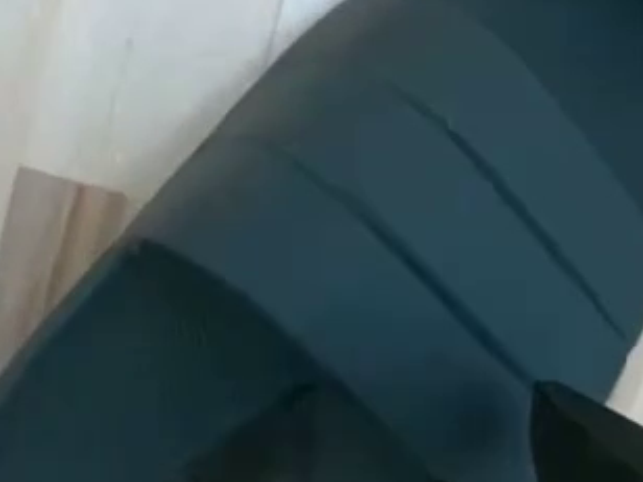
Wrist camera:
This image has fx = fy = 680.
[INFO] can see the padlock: no
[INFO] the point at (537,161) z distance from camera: 12.0 cm
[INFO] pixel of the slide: (380,309)
